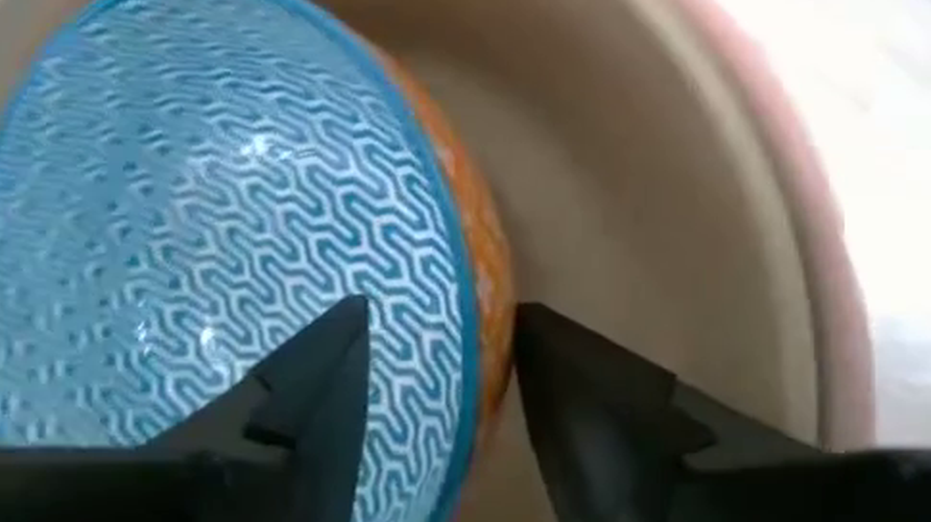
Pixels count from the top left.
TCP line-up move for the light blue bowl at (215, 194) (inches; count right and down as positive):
[-1.7, -0.6]
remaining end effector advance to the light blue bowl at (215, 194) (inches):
0.9
